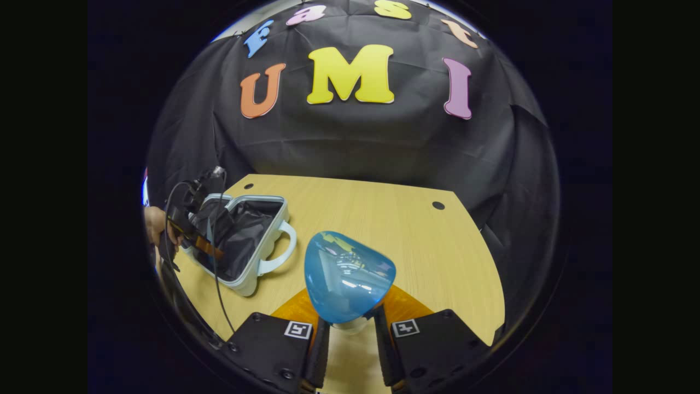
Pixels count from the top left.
Where along the depth axis is pixel (330, 307), counting from the camera? About 2.7 in
Compare the depth of pixel (477, 256) and pixel (461, 198); which is closer to the camera? Pixel (477, 256)
What distance separates pixel (293, 220) from the camera? About 19.8 in
What's the 3D distance pixel (293, 220) to pixel (461, 198)? About 30.3 in
Compare the depth of pixel (405, 137) and pixel (412, 324); which is closer to the camera? Pixel (412, 324)
Is pixel (220, 224) less than 30 in from the camera? (yes/no) Yes
Pixel (220, 224) and pixel (405, 137): distance? About 29.4 in
